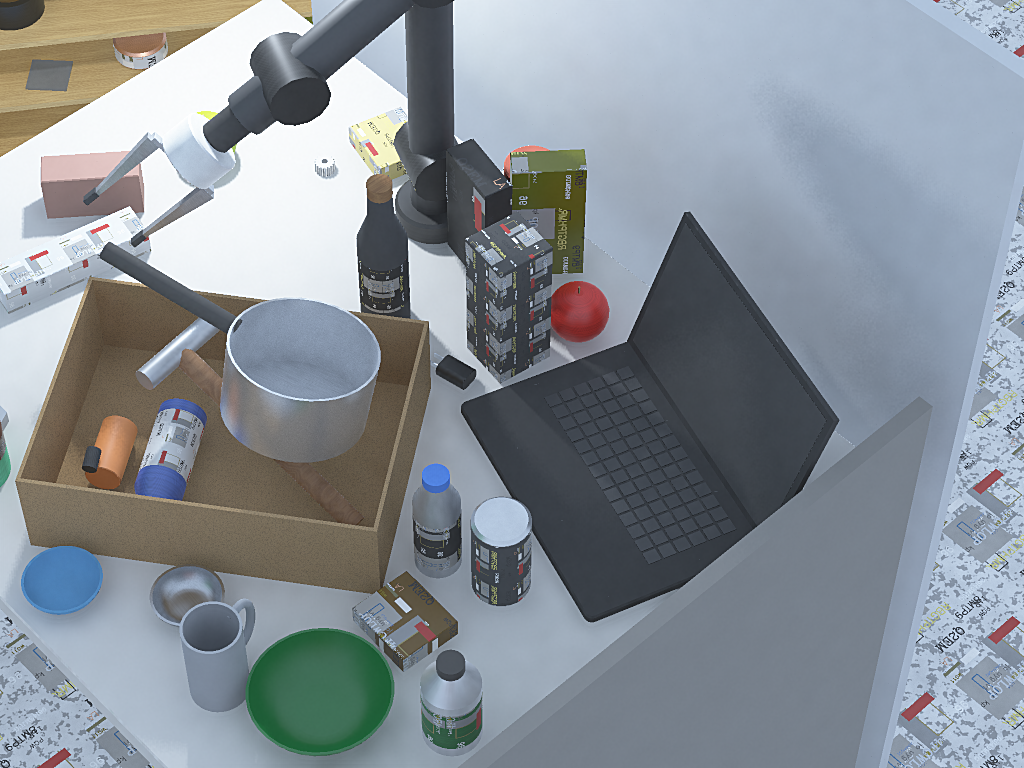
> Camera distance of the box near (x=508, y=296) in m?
2.87 m
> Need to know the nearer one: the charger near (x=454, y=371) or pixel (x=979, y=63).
Pixel (x=979, y=63)
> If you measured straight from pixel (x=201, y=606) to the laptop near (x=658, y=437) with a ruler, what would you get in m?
0.59 m
